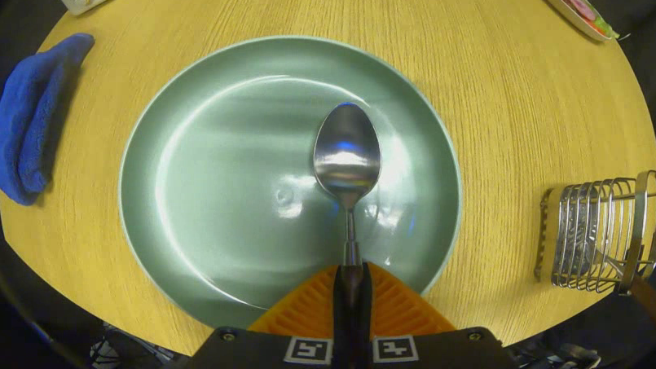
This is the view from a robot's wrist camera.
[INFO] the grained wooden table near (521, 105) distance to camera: 16.7 centimetres
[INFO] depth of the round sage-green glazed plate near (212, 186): 14.2 centimetres
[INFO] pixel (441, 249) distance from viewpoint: 12.8 centimetres
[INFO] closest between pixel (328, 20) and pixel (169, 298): Pixel (169, 298)
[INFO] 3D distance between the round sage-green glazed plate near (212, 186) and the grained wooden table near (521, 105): 24.3 centimetres
